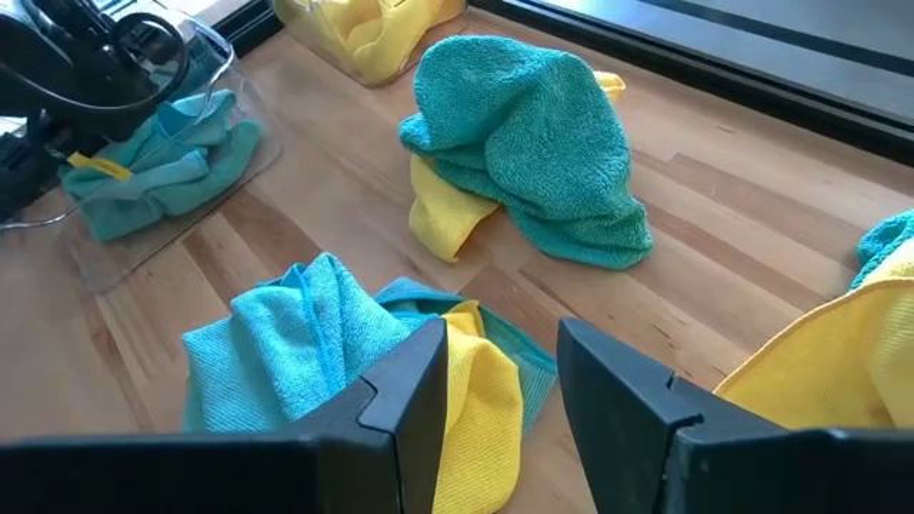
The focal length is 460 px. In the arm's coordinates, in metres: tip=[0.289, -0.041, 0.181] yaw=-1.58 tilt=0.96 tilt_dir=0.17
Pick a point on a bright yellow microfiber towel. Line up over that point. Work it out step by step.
Bright yellow microfiber towel: at (826, 377)
Where the gripper would land: (566, 466)
Error right in the picture ≈ 0.135 m
Error up in the picture ≈ 0.032 m
Picture right, in the arm's axes = (cos(yaw), sin(yaw)) = (cos(-1.58), sin(-1.58)) = (-0.009, -1.000)
Picture up, in the arm's axes = (-sin(yaw), cos(yaw)) = (1.000, -0.009)
Move = error right · picture right + error up · picture up = 0.135 · (-0.009, -1.000) + 0.032 · (1.000, -0.009) = (0.031, -0.135) m
New position = tip + move = (0.289, -0.041) + (0.031, -0.135) = (0.320, -0.176) m
Length of the move = √(0.031² + (-0.135)²) = 0.139 m
Lined up before the move (within 0.02 m)? 0.139 ≥ 0.02, so no
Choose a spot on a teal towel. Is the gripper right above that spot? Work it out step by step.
Teal towel: at (516, 126)
Where the gripper would land: (566, 466)
Error right in the picture ≈ -0.008 m
Error up in the picture ≈ 0.214 m
Picture right, in the arm's axes = (cos(yaw), sin(yaw)) = (cos(-1.58), sin(-1.58)) = (-0.009, -1.000)
Picture up, in the arm's axes = (-sin(yaw), cos(yaw)) = (1.000, -0.009)
Move = error right · picture right + error up · picture up = -0.008 · (-0.009, -1.000) + 0.214 · (1.000, -0.009) = (0.214, 0.006) m
New position = tip + move = (0.289, -0.041) + (0.214, 0.006) = (0.503, -0.035) m
Length of the move = √(0.214² + 0.006²) = 0.214 m
Lined up (within 0.02 m)? 0.214 ≥ 0.02, so no
